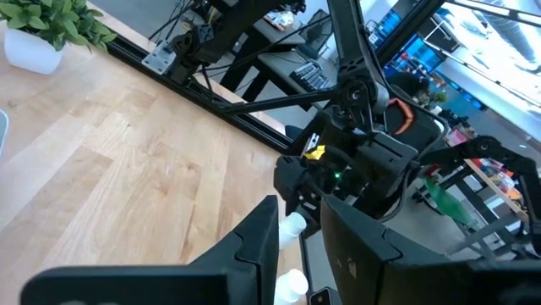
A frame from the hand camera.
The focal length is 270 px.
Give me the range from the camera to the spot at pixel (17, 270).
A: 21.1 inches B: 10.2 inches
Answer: B
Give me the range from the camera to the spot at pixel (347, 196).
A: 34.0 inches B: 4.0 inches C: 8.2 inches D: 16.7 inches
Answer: D
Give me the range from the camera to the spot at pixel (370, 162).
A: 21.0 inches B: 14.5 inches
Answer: B
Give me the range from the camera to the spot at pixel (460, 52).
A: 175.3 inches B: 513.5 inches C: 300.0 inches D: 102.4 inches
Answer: A
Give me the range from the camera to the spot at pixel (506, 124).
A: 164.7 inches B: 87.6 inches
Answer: A
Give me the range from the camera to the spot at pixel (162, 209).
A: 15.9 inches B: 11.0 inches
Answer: A
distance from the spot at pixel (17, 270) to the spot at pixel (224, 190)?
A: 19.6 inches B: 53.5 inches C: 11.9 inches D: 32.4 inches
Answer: C
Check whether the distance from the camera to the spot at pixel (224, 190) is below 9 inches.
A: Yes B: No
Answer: B
